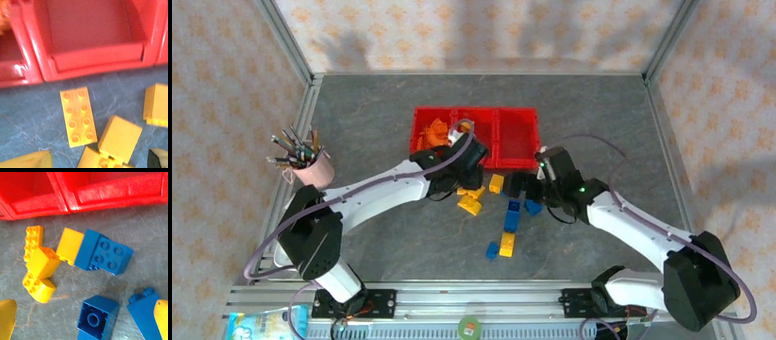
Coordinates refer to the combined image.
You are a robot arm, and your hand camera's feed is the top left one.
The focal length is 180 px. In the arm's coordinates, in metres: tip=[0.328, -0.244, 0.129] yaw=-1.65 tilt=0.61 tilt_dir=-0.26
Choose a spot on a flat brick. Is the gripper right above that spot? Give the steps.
Flat brick: pixel (78, 116)
Spot straight below the gripper: (88, 139)
Offset right in the picture ≈ -0.012 m
Offset up in the picture ≈ 0.025 m
Picture right, in the arm's axes = (cos(yaw), sin(yaw)) = (cos(-1.65), sin(-1.65)) = (-0.079, -0.997)
Picture up, in the arm's axes = (-sin(yaw), cos(yaw)) = (0.997, -0.079)
Move = offset right * picture right + offset up * picture up = -0.012 * (-0.079, -0.997) + 0.025 * (0.997, -0.079) = (0.026, 0.010) m
New position = tip + move = (0.328, -0.244) + (0.026, 0.010) = (0.354, -0.234) m
Length of the move = sqrt(0.026^2 + 0.010^2) = 0.028 m
Lined up (within 0.02 m)? 0.028 >= 0.02, so no
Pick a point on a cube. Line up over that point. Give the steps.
Cube: pixel (120, 137)
Spot straight below the gripper: (88, 139)
Offset right in the picture ≈ 0.031 m
Offset up in the picture ≈ 0.003 m
Picture right, in the arm's axes = (cos(yaw), sin(yaw)) = (cos(-1.65), sin(-1.65)) = (-0.079, -0.997)
Picture up, in the arm's axes = (-sin(yaw), cos(yaw)) = (0.997, -0.079)
Move = offset right * picture right + offset up * picture up = 0.031 * (-0.079, -0.997) + 0.003 * (0.997, -0.079) = (0.001, -0.031) m
New position = tip + move = (0.328, -0.244) + (0.001, -0.031) = (0.329, -0.275) m
Length of the move = sqrt(0.001^2 + (-0.031)^2) = 0.031 m
Lined up already (within 0.02 m)? 0.031 >= 0.02, so no
